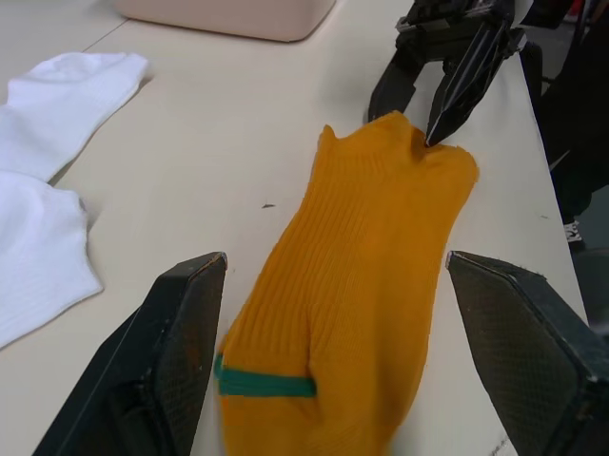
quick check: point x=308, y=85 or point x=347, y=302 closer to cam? point x=347, y=302
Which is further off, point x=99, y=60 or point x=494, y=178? point x=99, y=60
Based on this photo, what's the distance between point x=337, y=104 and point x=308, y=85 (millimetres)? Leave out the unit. 37
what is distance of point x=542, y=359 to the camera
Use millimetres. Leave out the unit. 64
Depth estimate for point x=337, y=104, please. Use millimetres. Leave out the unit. 279
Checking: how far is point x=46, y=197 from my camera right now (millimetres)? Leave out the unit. 198
